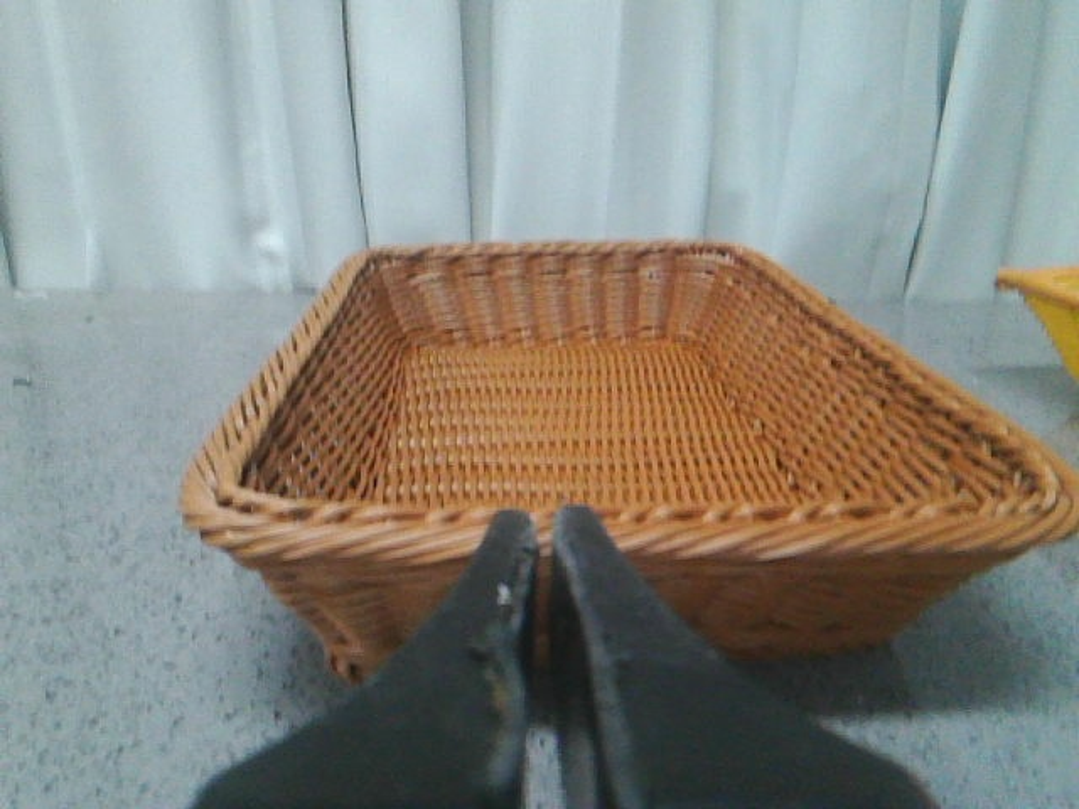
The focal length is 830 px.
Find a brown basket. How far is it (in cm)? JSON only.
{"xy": [803, 487], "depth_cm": 33.2}
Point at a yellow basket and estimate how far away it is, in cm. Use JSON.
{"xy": [1051, 290], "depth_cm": 43.9}
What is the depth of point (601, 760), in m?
0.060
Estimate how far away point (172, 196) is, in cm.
64.7
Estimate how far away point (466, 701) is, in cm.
6.5
